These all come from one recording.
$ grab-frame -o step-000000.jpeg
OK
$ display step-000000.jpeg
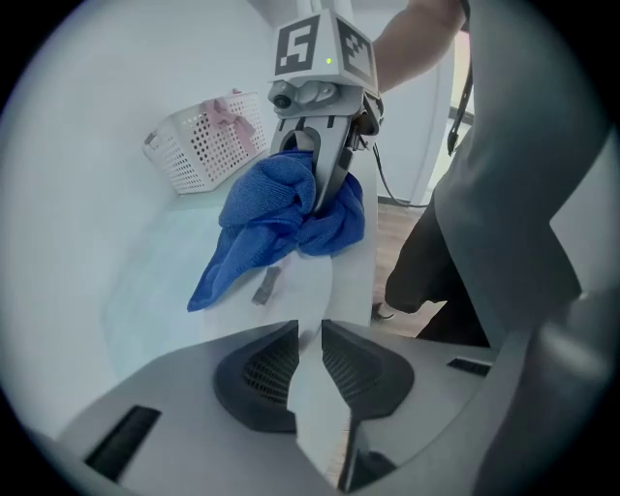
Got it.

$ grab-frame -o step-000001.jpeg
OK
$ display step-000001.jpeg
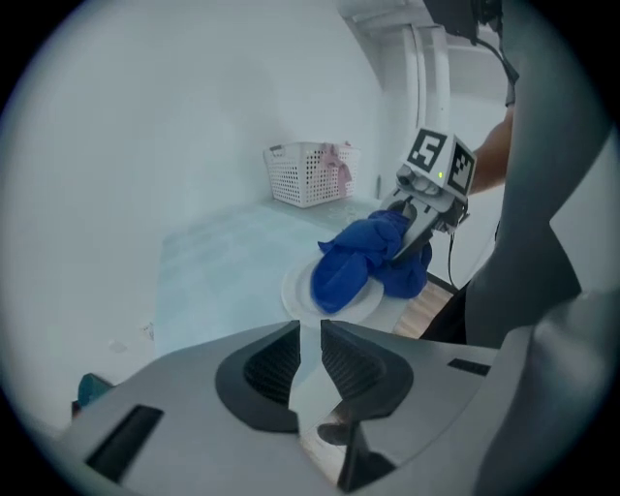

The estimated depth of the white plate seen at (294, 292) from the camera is 21.1 cm.
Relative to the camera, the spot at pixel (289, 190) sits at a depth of 50.6 cm.
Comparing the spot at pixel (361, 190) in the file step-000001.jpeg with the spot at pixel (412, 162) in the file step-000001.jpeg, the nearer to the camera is the spot at pixel (412, 162) in the file step-000001.jpeg.
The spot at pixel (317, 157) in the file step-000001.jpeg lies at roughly 43.3 cm from the camera.
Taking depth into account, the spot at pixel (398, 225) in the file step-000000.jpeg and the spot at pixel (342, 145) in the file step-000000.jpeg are 139.3 cm apart.
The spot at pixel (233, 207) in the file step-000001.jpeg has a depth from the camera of 51.7 cm.
